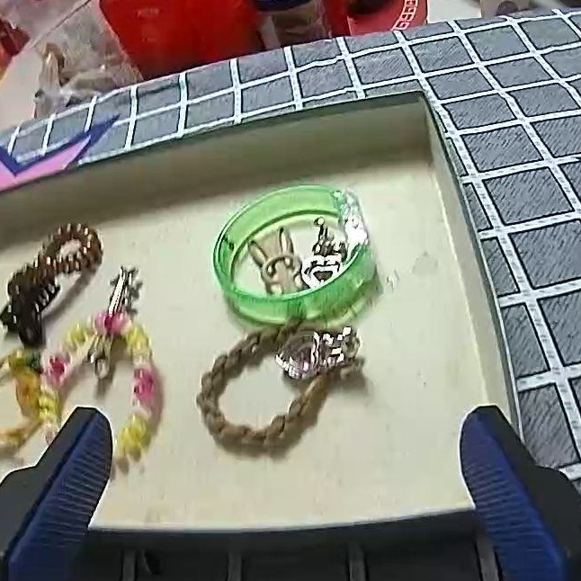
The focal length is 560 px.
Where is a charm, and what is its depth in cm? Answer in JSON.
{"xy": [310, 354], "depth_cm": 21.5}
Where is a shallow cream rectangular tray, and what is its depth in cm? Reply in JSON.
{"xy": [376, 455], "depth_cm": 18.8}
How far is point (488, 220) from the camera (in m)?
0.248
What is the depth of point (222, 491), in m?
0.193
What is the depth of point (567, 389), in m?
0.184
